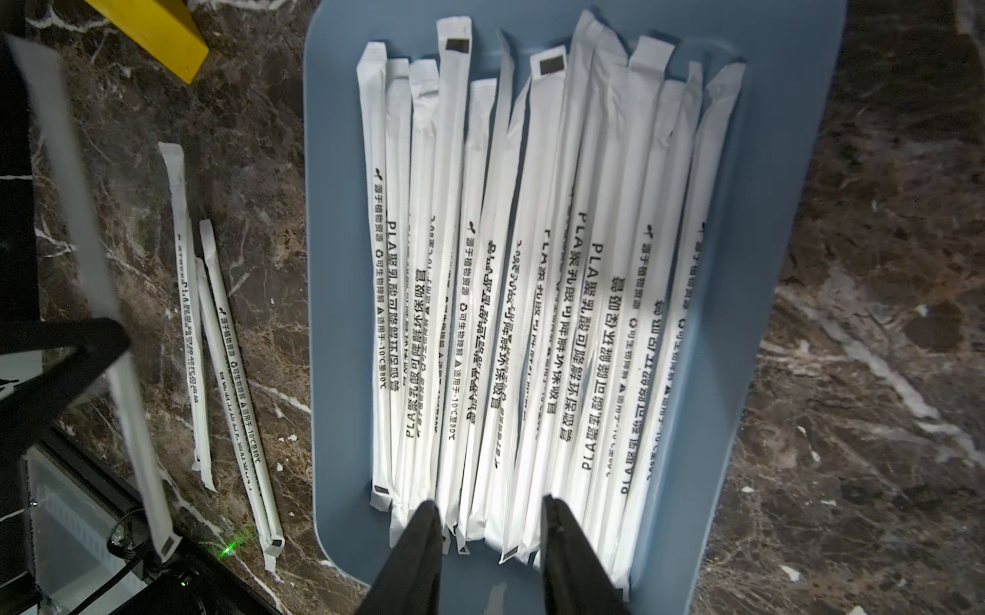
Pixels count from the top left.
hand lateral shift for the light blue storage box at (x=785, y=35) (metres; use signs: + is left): -0.092
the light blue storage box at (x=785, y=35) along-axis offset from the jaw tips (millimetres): 71
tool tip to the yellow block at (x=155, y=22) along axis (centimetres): 18.9
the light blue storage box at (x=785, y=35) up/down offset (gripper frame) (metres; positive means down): -0.113
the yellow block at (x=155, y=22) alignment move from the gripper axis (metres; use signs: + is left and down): (0.197, -0.141)
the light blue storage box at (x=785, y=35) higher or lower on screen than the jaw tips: higher
